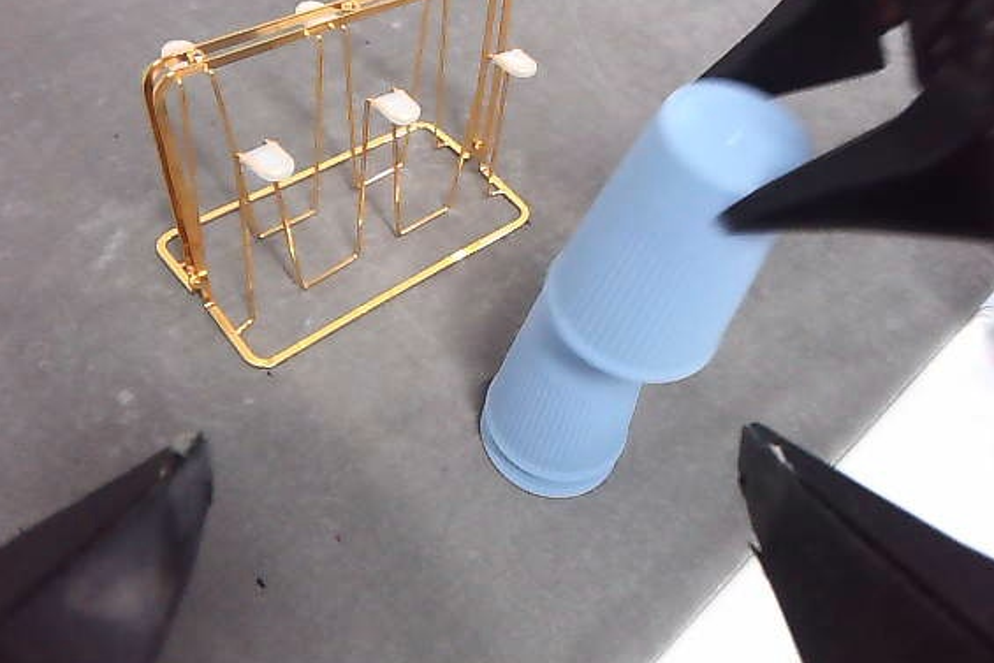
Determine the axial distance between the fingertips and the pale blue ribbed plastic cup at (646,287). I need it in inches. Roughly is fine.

7 inches.

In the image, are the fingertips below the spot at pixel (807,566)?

No.

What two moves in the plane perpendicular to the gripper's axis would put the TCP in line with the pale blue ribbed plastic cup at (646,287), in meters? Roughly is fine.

Right 0.06 meters, down 0.05 meters.

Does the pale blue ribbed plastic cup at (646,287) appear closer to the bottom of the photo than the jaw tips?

No.

